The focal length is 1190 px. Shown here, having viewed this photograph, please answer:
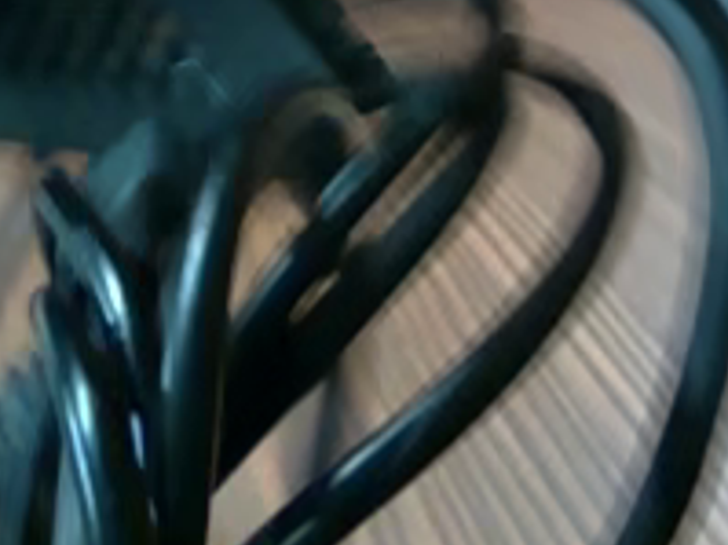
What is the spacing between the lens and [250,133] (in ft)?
0.425

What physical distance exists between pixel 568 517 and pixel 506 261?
111 mm

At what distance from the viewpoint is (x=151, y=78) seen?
0.133 metres

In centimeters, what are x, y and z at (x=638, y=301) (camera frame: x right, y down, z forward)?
(8.8, 0.9, 41.9)

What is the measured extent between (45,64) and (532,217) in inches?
13.72

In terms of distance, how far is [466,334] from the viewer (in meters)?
0.455

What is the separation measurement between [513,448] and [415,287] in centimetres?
9.3

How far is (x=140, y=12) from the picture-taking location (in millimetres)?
131

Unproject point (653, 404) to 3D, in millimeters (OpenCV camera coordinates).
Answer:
(86, 40, 392)

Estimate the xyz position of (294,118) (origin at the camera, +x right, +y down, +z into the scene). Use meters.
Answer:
(-0.008, -0.017, 0.129)

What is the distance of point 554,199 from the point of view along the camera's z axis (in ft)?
1.528

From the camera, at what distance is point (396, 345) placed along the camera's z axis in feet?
1.551

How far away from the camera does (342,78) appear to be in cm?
12.8

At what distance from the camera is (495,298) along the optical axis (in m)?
0.456

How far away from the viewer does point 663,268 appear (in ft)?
1.378
